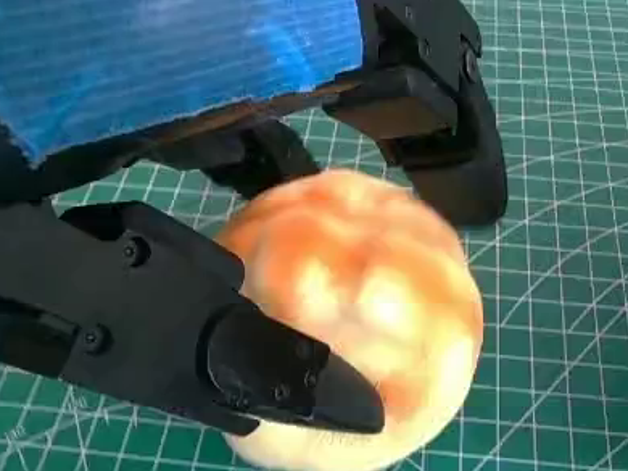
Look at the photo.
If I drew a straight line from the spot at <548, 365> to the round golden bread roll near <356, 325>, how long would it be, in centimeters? 6.8 cm
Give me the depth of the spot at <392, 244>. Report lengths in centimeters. 14.0 cm
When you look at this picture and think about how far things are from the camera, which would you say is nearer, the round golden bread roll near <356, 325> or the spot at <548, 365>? the round golden bread roll near <356, 325>
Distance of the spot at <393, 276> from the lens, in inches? 5.3 in
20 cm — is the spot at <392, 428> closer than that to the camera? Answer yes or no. yes
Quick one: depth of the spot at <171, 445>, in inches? 6.4 in
